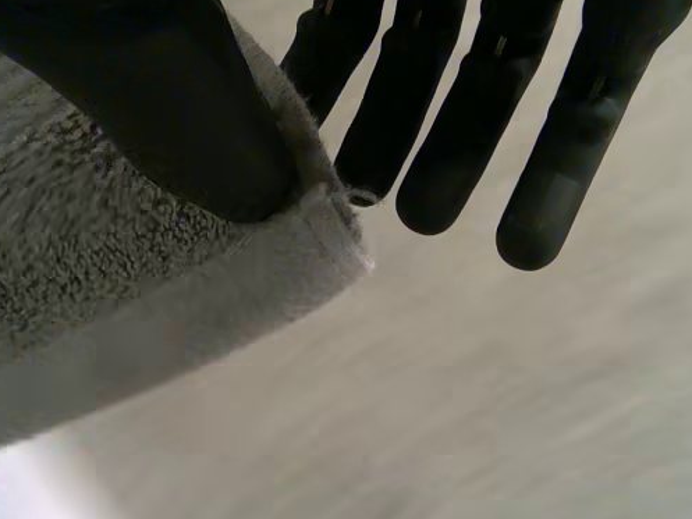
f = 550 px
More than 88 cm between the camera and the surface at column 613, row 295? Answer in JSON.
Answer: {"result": false}
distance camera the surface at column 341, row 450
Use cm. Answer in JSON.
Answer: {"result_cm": 60.4}
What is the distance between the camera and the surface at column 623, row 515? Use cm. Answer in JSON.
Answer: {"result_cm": 59.2}
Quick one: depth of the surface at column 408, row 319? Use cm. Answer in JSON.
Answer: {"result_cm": 59.5}
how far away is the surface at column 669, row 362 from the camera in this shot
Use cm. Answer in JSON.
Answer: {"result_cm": 58.2}
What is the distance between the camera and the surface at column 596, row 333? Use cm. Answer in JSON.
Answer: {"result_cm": 58.5}
